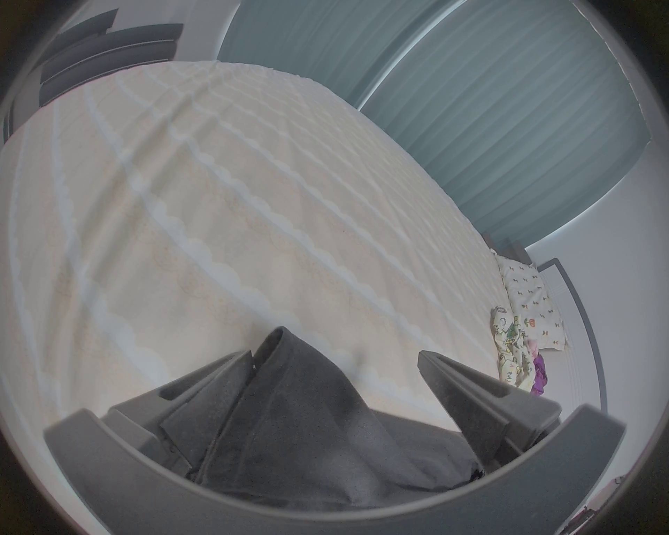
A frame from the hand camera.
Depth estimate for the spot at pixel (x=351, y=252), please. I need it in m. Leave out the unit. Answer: 0.205
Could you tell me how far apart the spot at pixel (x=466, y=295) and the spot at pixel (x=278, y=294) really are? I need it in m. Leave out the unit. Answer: 0.422
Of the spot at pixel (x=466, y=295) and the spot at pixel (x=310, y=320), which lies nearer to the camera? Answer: spot at pixel (x=310, y=320)
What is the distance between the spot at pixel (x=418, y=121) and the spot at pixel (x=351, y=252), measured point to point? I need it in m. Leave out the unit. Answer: 1.343
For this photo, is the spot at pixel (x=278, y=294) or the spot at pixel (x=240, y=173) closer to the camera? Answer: spot at pixel (x=278, y=294)
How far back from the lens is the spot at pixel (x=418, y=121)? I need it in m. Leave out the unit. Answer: 0.944
